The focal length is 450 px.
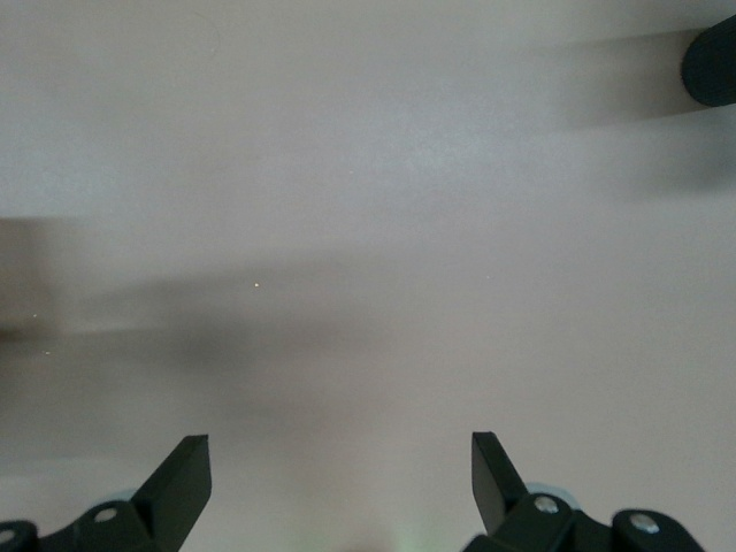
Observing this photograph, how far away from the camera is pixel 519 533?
9.7 centimetres

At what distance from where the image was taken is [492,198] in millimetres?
584

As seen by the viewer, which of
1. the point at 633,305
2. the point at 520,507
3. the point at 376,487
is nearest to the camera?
the point at 520,507

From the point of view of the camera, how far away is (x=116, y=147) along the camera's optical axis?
57.5 centimetres

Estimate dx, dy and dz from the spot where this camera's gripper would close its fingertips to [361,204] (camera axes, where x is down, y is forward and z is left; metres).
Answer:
(-0.157, 0.423, 0.001)

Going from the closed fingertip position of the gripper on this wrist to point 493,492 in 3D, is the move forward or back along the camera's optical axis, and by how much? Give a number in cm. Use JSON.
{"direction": "back", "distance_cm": 3.8}

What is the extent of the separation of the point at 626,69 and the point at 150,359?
0.741 metres

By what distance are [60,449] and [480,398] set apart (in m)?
0.619

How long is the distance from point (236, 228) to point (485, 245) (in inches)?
13.14

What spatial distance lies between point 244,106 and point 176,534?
0.536m

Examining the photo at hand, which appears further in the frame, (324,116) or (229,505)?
(229,505)

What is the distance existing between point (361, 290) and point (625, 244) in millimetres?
359

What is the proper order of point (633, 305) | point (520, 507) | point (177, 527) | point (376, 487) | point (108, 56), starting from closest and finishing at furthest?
point (520, 507) < point (177, 527) < point (108, 56) < point (633, 305) < point (376, 487)

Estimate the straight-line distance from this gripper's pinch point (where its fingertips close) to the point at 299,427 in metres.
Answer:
0.512

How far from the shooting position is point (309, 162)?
0.578 meters

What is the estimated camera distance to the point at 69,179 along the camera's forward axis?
22.91 inches

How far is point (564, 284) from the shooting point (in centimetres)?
60.4

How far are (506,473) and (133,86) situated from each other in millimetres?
632

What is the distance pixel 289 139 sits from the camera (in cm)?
57.3

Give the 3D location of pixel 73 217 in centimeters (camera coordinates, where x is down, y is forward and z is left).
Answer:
(-8.0, 59.1, 39.9)

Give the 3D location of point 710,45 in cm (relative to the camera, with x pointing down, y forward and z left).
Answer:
(-27.1, 51.6, -39.6)

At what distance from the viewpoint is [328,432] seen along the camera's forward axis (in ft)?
2.112

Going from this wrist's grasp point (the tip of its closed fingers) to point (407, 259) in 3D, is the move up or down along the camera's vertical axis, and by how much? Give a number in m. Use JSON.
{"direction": "up", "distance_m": 0.085}

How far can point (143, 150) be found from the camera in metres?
0.575

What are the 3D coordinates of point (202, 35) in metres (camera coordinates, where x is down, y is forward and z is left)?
(-0.304, 0.551, 0.210)

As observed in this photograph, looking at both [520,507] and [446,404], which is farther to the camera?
[446,404]

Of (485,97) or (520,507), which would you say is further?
(485,97)
